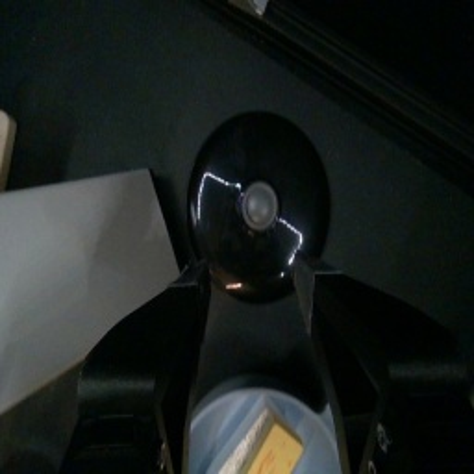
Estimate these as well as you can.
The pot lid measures 12.0 cm across.
